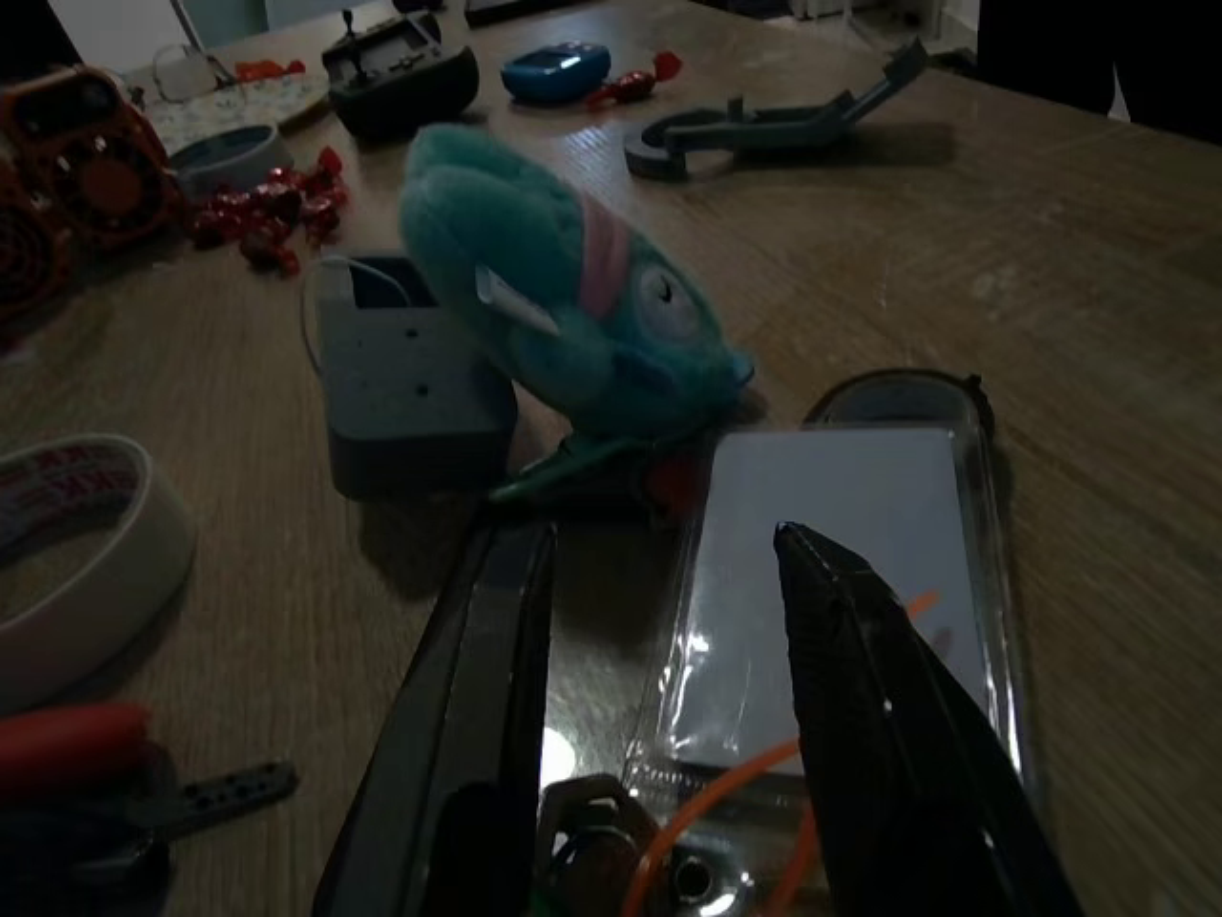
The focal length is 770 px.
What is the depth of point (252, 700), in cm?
19.0
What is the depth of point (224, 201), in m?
0.439
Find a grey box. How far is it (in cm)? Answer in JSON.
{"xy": [400, 384], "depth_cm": 20.8}
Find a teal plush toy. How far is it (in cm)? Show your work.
Location: (571, 287)
Endpoints: (524, 157), (636, 462)
Apparent size = √((636 − 524)² + (462 − 157)²) = 325 px
Actual size ≈ 8.4 cm
Depth = focal length × actual size ÷ apparent size = 770 × 8.4 ÷ 325 = 19.9 cm
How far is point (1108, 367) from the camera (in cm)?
22.2
